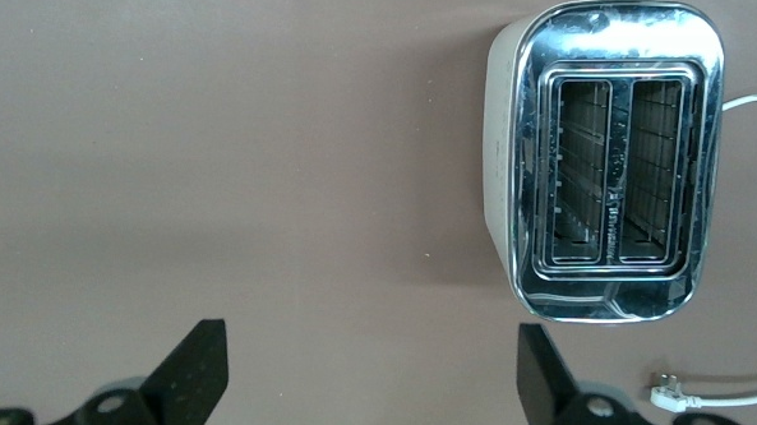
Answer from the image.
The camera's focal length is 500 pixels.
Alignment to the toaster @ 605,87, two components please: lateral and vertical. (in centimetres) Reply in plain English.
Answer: 15.8 cm to the right and 8.5 cm up in the end effector's frame.
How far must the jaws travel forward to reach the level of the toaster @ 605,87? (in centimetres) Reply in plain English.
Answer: Around 21.0 cm to go.
